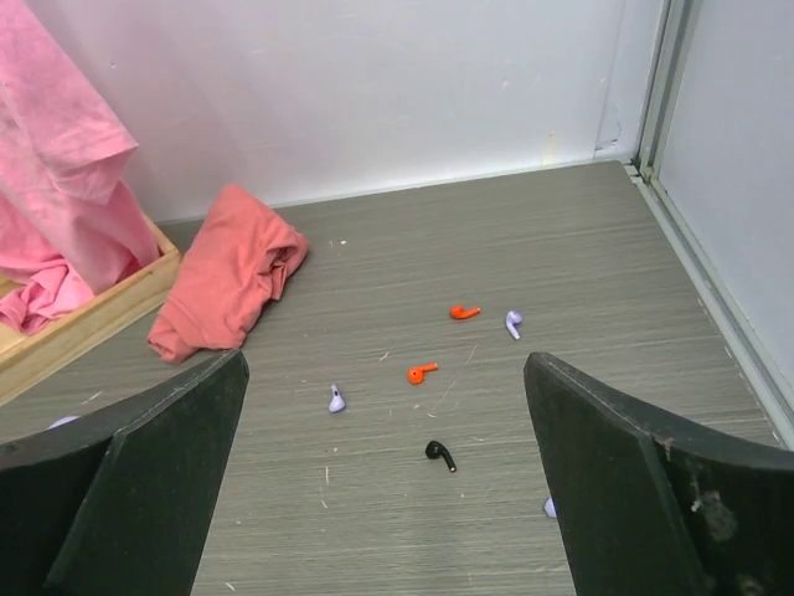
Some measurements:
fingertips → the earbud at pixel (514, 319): 39 centimetres.
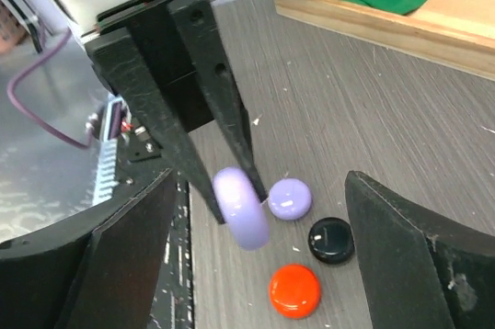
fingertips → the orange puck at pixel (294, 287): 23 centimetres.
